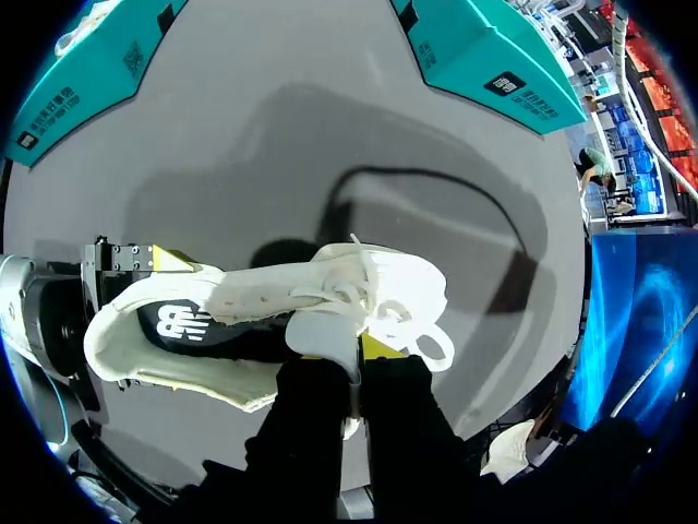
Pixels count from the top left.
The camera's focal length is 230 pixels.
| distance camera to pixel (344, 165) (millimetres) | 223 |
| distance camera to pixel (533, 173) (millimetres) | 334 |
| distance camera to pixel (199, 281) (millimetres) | 140 |
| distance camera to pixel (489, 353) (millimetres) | 292 |
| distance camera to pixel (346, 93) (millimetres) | 222 |
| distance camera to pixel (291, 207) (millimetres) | 208 |
